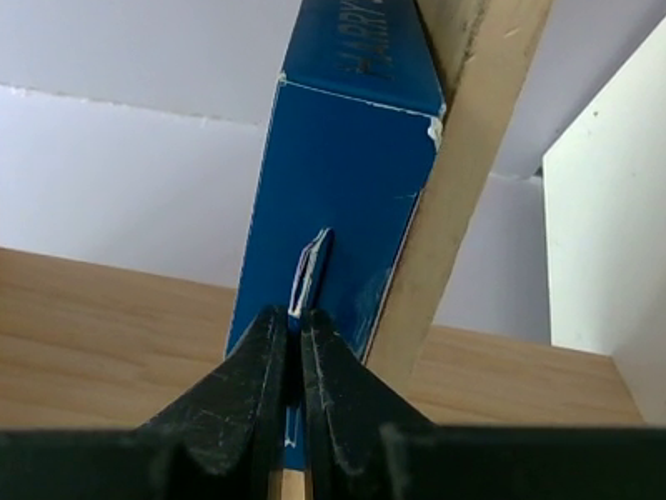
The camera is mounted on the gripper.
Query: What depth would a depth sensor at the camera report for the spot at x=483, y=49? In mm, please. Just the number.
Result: 140
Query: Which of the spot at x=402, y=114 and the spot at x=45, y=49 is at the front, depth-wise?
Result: spot at x=402, y=114
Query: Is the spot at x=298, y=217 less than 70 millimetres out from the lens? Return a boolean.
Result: false
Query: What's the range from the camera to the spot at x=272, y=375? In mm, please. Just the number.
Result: 105
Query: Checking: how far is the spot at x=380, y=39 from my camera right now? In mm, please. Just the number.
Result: 153
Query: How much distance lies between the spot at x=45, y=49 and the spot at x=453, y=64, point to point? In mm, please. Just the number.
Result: 503
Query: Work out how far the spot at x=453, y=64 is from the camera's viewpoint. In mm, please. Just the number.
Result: 149
